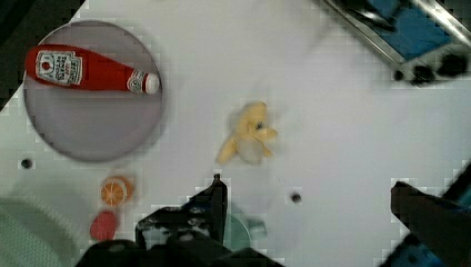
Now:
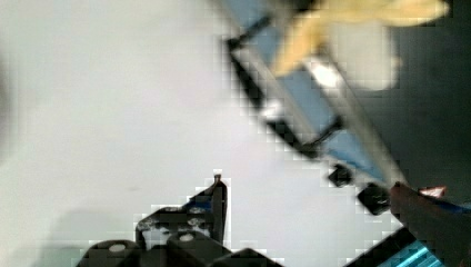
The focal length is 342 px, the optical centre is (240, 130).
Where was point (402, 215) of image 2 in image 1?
on the gripper
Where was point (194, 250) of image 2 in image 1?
on the gripper
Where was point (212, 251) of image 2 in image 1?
on the gripper
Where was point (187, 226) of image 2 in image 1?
on the gripper
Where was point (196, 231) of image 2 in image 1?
on the gripper
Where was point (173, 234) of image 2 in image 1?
on the gripper
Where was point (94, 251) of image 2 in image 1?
on the gripper
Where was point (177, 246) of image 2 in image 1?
on the gripper
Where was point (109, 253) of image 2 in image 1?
on the gripper
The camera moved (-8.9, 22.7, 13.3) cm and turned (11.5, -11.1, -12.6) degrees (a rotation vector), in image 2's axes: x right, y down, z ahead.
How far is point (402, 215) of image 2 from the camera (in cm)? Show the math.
Match in image 1: it moves with the camera, so can't triangulate
Depth ≈ 15.4 cm
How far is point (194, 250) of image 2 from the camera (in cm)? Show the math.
Match in image 1: it moves with the camera, so can't triangulate
Depth ≈ 9.6 cm
